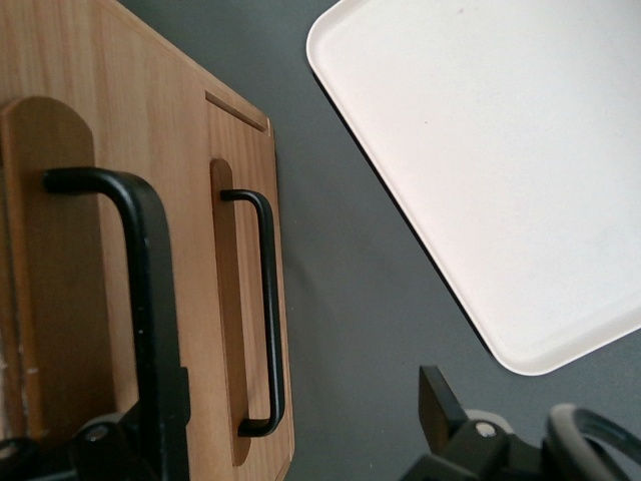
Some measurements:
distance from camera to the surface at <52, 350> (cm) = 11.8
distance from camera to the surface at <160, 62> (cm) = 19.5
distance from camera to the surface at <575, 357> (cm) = 33.6
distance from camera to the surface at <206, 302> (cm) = 22.6
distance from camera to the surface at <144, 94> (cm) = 18.0
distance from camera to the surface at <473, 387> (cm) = 36.0
